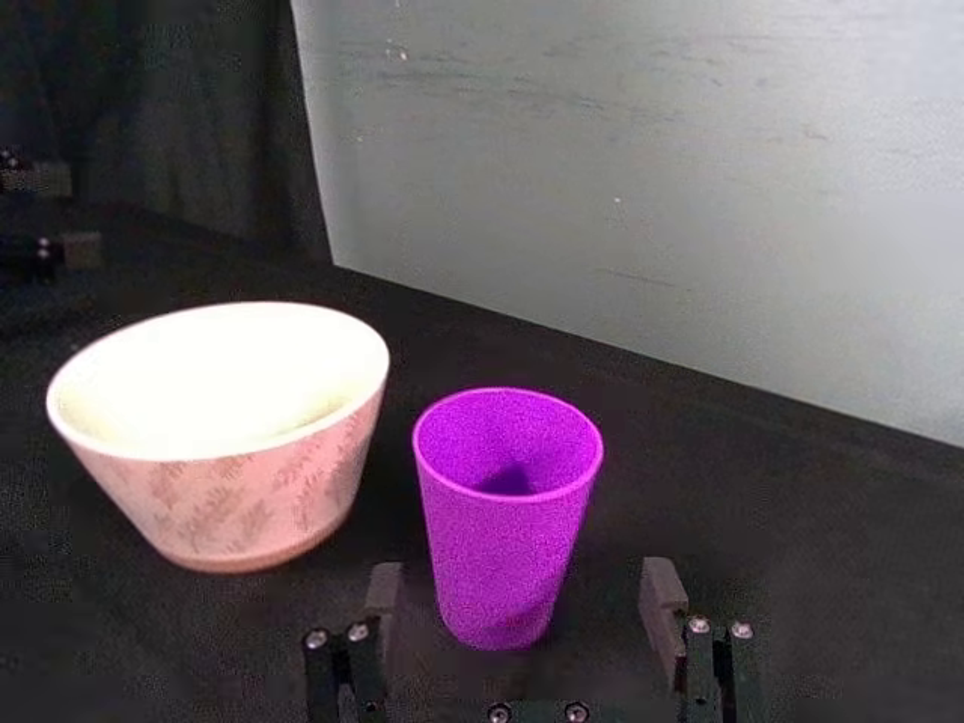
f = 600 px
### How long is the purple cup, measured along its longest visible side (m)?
0.10 m

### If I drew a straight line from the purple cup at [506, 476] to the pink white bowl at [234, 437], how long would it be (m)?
0.16 m

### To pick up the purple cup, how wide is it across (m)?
0.05 m

